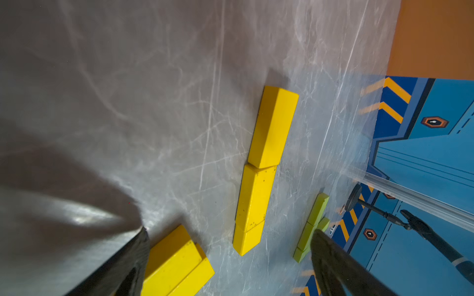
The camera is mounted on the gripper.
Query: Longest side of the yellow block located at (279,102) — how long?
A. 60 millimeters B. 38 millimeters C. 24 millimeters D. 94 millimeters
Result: A
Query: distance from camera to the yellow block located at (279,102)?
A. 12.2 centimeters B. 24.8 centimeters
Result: A
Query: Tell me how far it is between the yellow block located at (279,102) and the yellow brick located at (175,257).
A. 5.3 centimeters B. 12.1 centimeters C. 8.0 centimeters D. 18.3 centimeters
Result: B
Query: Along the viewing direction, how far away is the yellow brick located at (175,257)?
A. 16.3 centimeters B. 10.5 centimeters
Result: B
